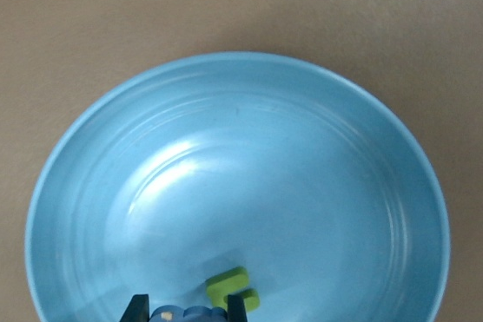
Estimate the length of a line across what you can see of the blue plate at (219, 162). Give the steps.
Physical span ≈ 18.6 cm
Opposite edges: (35, 186), (448, 232)
Span in the image = √((448 - 35)² + (232 - 186)²) = 416 px
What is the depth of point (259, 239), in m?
0.178
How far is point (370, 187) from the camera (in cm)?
16.5
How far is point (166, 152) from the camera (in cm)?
16.8
